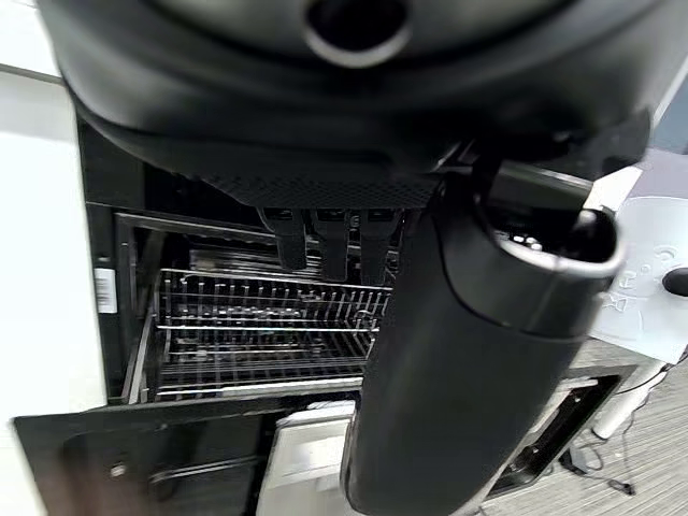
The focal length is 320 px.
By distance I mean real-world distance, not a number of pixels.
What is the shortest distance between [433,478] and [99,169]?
1.234 feet

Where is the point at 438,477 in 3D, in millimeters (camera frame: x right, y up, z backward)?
(20, -52, -84)

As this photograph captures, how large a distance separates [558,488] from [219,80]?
4.285 ft

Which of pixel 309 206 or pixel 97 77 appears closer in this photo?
pixel 97 77

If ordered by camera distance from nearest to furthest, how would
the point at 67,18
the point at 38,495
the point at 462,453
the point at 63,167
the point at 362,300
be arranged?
1. the point at 67,18
2. the point at 462,453
3. the point at 38,495
4. the point at 63,167
5. the point at 362,300

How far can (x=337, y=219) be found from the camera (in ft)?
0.419

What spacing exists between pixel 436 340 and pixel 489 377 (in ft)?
0.042

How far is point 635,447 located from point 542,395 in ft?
5.441

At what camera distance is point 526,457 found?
491 millimetres

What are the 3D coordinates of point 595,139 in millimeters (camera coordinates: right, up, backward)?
(40, 23, -55)

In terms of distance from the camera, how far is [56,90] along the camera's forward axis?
0.860 feet

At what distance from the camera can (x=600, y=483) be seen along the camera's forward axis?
3.408ft

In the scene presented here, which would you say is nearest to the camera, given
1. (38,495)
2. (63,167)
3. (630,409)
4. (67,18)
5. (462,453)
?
(67,18)

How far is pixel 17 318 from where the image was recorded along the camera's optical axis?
346 mm

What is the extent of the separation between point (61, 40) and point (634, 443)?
1.763 m

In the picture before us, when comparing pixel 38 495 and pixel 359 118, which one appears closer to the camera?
pixel 359 118

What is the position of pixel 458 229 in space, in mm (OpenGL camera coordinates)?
(18, 8, -60)

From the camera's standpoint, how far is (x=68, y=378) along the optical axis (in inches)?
15.85

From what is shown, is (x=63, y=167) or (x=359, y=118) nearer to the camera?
(x=359, y=118)

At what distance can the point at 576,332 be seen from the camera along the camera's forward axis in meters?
0.061

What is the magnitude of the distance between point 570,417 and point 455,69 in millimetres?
522

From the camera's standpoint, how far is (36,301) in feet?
1.132

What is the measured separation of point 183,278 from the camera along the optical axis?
458 millimetres
